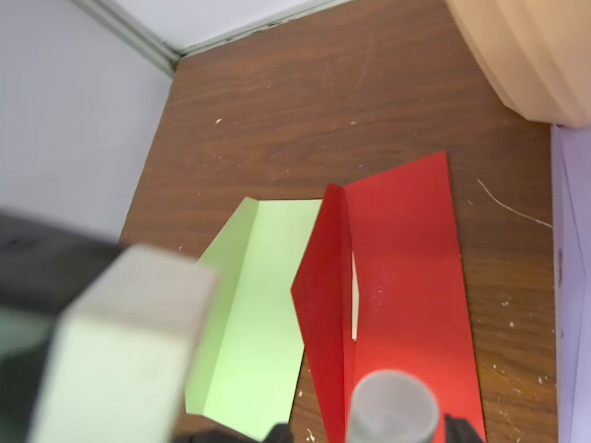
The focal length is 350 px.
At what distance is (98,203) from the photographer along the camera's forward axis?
0.644 m

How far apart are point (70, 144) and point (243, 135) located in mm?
280

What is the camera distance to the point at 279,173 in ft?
1.517

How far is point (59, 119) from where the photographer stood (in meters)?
0.607

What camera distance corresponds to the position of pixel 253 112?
546 millimetres

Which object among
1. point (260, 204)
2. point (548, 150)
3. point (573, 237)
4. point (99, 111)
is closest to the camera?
point (573, 237)

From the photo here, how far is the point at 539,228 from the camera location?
24.8 cm

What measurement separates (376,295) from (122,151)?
53.9 cm

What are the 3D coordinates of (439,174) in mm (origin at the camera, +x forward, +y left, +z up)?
(315, -138, 41)

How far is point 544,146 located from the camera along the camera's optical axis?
0.260m

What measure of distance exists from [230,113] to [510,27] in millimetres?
467

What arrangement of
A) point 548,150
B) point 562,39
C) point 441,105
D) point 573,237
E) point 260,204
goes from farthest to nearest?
point 260,204 → point 441,105 → point 548,150 → point 573,237 → point 562,39

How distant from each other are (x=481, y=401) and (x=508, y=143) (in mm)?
202

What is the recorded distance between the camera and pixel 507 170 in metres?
0.276

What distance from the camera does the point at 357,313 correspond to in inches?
12.70

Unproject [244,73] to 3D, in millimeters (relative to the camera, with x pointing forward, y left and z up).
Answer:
(604, 76, 223)

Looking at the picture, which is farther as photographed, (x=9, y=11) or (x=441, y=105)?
(x=9, y=11)

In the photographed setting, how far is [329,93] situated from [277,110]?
8.8 centimetres

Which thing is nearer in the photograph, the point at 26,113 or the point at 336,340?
the point at 336,340

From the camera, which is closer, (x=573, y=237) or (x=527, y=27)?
(x=527, y=27)

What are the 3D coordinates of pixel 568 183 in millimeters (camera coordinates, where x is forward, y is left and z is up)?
(238, -210, 28)

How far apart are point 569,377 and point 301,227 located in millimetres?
285

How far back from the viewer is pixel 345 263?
0.343m
